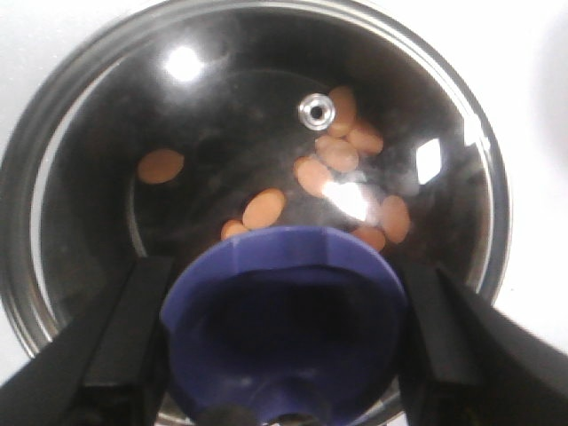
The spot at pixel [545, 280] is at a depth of 10.9 inches.
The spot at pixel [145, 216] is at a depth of 9.2 inches.
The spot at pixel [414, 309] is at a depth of 3.8 inches.
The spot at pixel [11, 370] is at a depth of 9.6 inches.
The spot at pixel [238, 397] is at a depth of 3.9 inches.
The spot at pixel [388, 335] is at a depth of 3.8 inches.
